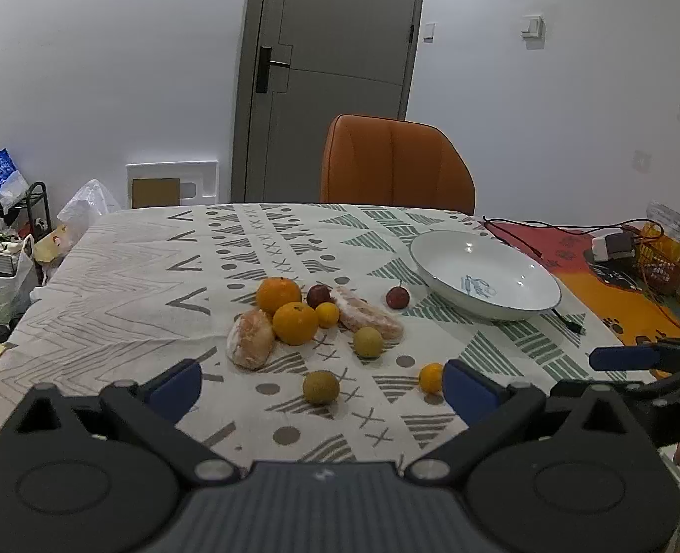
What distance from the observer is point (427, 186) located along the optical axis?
99.0cm

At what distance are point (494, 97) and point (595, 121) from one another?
1.592 ft

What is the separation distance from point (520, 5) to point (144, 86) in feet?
5.337

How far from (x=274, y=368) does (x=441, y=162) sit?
0.867m

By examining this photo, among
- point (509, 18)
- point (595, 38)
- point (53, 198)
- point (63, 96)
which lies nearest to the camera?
point (595, 38)

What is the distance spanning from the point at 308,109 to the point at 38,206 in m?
1.470

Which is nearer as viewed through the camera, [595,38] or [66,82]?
[595,38]

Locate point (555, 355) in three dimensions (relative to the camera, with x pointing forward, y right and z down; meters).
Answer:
(0.351, 0.239, 0.087)

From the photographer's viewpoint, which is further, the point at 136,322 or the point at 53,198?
the point at 53,198

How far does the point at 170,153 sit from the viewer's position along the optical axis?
1559mm

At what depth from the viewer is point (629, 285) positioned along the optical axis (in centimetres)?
59.2

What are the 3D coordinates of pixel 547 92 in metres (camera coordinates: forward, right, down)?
(0.976, 0.701, -0.609)

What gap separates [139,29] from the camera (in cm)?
120.9

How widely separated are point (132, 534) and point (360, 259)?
0.446 metres

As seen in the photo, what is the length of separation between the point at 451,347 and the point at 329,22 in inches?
68.32

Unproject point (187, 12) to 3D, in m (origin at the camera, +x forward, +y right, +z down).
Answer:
(1.249, -0.677, -1.202)

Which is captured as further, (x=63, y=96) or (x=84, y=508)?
(x=63, y=96)

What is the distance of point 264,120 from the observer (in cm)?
163.8

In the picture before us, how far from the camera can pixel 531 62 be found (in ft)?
3.287

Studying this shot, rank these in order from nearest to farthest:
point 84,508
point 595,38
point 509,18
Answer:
point 84,508
point 595,38
point 509,18

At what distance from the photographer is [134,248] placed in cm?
42.6

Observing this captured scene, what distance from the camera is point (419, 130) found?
0.971m

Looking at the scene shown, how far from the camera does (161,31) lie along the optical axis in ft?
4.110
